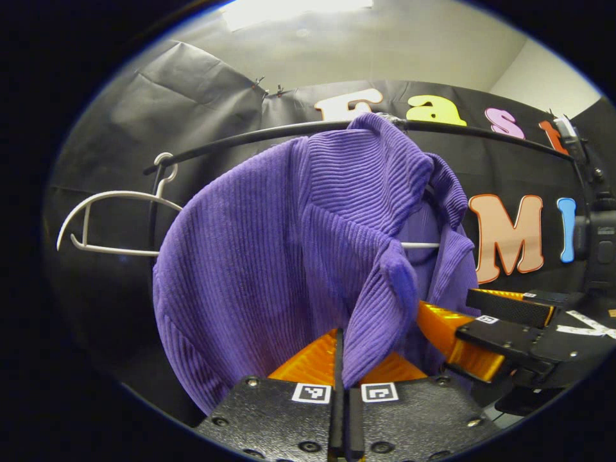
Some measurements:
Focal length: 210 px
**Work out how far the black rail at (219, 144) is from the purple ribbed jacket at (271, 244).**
0.219 m or so.

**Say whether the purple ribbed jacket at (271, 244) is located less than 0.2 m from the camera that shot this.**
Yes

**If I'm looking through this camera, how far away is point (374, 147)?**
I'd estimate 0.119 m.

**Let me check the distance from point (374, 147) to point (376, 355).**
I get 0.137 m.

